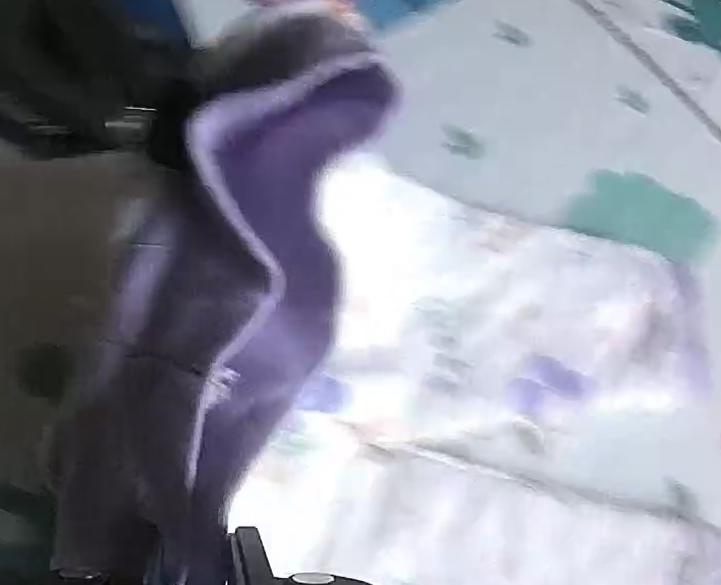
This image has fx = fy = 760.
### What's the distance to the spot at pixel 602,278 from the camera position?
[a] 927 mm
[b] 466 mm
b

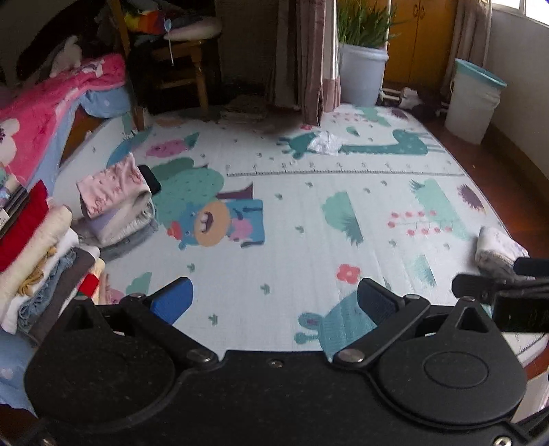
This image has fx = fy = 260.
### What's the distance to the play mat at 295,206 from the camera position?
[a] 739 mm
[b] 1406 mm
a

